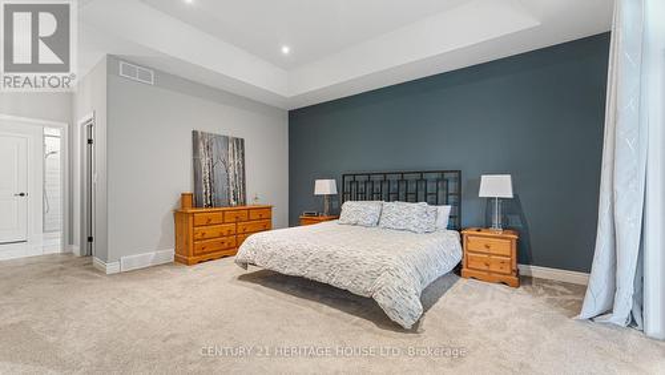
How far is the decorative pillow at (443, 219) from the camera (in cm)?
379.1
